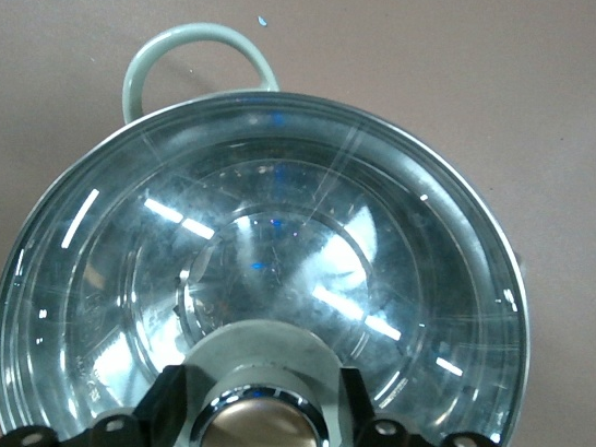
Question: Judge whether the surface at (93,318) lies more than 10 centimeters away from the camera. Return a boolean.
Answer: True

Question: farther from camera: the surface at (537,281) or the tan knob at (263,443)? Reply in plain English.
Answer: Looks like the surface at (537,281).

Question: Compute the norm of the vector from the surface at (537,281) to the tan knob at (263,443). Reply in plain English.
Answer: Straight line: 27.6 centimeters.

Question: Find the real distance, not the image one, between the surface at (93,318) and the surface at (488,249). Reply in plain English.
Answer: ~19.7 centimeters

